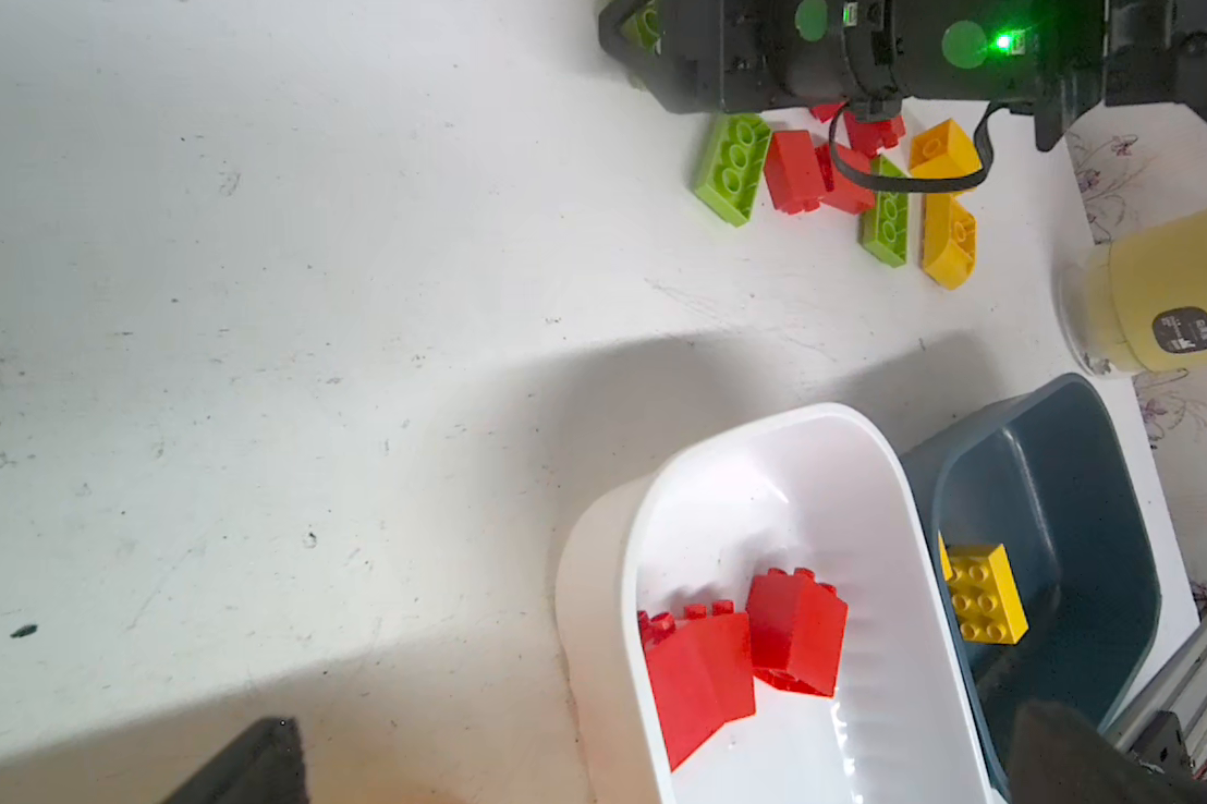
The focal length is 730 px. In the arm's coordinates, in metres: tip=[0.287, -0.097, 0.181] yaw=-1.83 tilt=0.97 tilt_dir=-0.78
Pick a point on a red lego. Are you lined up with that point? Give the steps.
Red lego: pixel (793, 607)
Where the gripper would land if it went straight down: (324, 671)
Offset right in the picture ≈ 0.181 m
Offset up in the picture ≈ 0.016 m
Picture right, in the arm's axes = (cos(yaw), sin(yaw)) = (cos(-1.83), sin(-1.83)) = (-0.256, -0.967)
Picture up, in the arm's axes = (-sin(yaw), cos(yaw)) = (0.967, -0.256)
Move = offset right * picture right + offset up * picture up = 0.181 * (-0.256, -0.967) + 0.016 * (0.967, -0.256) = (-0.031, -0.179) m
Target = tip + move = (0.287, -0.097) + (-0.031, -0.179) = (0.256, -0.276) m
Length of the move = sqrt((-0.031)^2 + (-0.179)^2) = 0.182 m
Lined up (within 0.02 m)? 0.182 >= 0.02, so no
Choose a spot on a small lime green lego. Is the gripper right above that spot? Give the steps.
Small lime green lego: pixel (728, 175)
Where the gripper would land if it went straight down: (324, 671)
Offset right in the picture ≈ 0.168 m
Offset up in the picture ≈ 0.216 m
Picture right, in the arm's axes = (cos(yaw), sin(yaw)) = (cos(-1.83), sin(-1.83)) = (-0.256, -0.967)
Picture up, in the arm's axes = (-sin(yaw), cos(yaw)) = (0.967, -0.256)
Move = offset right * picture right + offset up * picture up = 0.168 * (-0.256, -0.967) + 0.216 * (0.967, -0.256) = (0.166, -0.218) m
Target = tip + move = (0.287, -0.097) + (0.166, -0.218) = (0.453, -0.315) m
Length of the move = sqrt(0.166^2 + (-0.218)^2) = 0.274 m
Lined up (within 0.02 m)? 0.274 >= 0.02, so no
